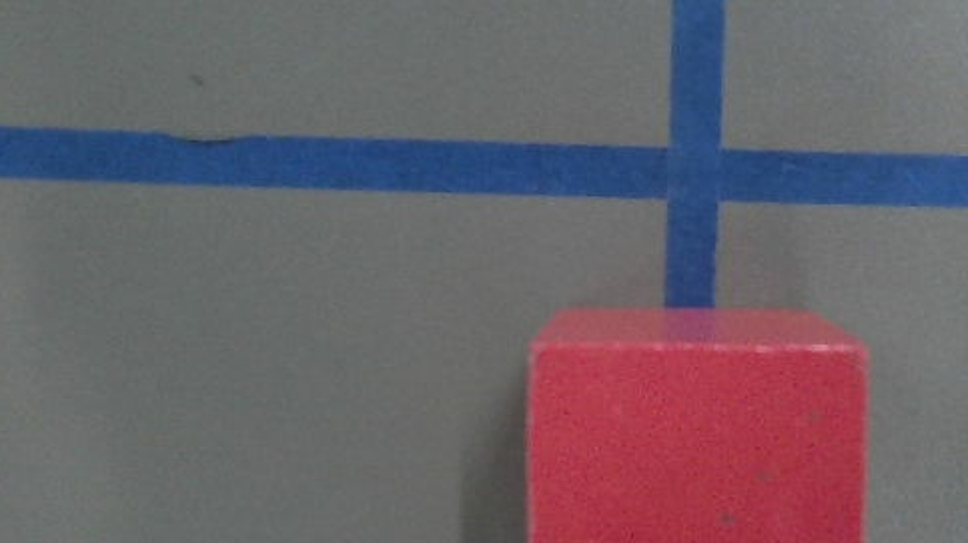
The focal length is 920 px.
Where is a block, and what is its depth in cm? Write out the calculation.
Position in the image: (696, 437)
Edges: (530, 494), (862, 494)
Span in the image = 862 − 530 = 332 px
Actual span ≈ 4.9 cm
Depth = focal length × actual span / span in the image = 920 × 4.9 / 332 = 13.6 cm
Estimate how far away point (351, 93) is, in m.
0.180
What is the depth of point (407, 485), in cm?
18.8
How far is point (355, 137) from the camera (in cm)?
18.1
